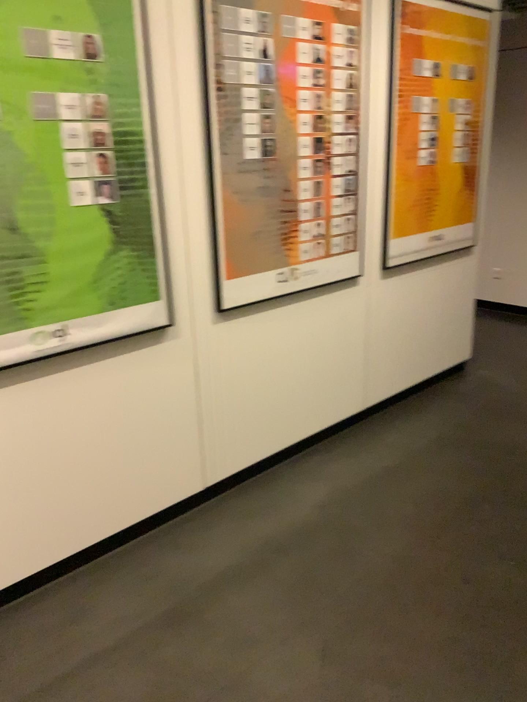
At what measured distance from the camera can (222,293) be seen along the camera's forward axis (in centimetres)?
237

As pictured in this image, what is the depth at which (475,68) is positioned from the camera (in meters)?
3.30

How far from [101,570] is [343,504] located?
101 centimetres

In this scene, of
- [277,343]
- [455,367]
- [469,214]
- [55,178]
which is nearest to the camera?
[55,178]

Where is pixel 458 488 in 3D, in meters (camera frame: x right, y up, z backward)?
(0.87, -0.64, -2.59)

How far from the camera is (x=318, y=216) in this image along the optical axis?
8.70 ft

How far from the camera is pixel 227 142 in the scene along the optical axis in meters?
2.22

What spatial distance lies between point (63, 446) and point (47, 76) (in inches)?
46.4

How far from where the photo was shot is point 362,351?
10.3ft

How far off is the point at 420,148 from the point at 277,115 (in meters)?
1.07

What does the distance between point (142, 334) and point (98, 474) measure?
54 cm

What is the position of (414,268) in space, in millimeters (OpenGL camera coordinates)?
(860, 422, -3320)

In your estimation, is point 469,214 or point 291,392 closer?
point 291,392

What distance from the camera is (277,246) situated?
2.51 meters

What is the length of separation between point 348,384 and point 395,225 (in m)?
0.87

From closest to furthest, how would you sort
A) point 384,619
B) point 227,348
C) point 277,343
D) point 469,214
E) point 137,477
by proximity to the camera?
1. point 384,619
2. point 137,477
3. point 227,348
4. point 277,343
5. point 469,214

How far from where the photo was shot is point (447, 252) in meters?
3.52

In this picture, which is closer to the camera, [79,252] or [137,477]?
[79,252]

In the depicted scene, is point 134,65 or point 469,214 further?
point 469,214

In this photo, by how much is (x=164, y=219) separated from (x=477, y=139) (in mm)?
2243

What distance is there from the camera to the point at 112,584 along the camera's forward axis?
2.09 meters

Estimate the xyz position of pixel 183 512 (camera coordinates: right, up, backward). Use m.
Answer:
(-0.33, -0.71, -2.46)

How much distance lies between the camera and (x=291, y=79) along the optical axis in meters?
2.35
